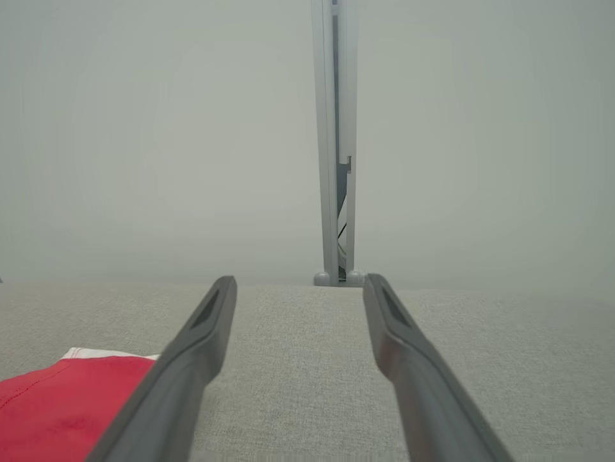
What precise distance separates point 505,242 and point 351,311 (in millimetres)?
457

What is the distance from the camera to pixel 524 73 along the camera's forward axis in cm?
55.7

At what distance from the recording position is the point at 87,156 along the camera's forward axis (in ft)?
2.303

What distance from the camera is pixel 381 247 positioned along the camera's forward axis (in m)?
0.711

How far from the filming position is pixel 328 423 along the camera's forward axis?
232mm

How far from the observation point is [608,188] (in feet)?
1.971

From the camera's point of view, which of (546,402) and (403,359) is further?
(546,402)

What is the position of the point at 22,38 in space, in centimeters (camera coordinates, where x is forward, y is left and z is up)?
(62.4, 57.8, 39.1)

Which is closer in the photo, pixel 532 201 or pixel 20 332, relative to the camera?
pixel 20 332

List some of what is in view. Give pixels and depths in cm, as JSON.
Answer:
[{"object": "garment", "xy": [41, 411], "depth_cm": 19.3}]

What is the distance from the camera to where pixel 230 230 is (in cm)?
73.0

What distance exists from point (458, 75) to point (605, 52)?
9.11 inches

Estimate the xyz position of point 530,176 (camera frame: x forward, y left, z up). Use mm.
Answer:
(613, -418, 102)

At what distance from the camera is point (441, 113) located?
59.6cm

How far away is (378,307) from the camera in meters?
0.090

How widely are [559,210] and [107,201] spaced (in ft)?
3.178

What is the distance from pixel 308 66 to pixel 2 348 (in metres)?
0.616
